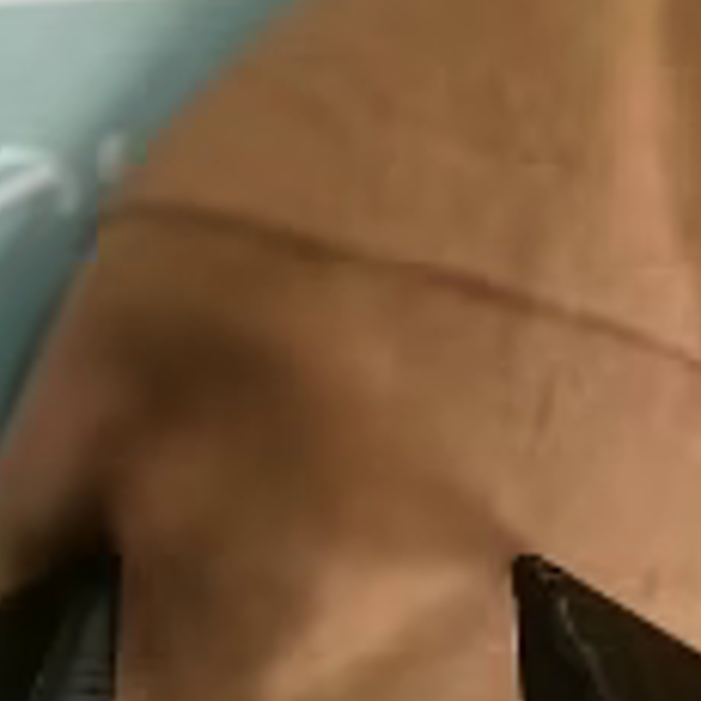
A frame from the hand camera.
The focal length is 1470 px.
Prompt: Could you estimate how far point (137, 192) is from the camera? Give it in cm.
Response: 16.7 cm

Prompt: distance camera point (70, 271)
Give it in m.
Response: 0.167 m

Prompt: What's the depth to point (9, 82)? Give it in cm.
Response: 14.9 cm

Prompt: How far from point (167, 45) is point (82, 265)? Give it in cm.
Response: 2.6 cm

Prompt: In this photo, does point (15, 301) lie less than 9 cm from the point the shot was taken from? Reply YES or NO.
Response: NO

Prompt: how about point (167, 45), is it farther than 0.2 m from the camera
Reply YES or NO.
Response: NO

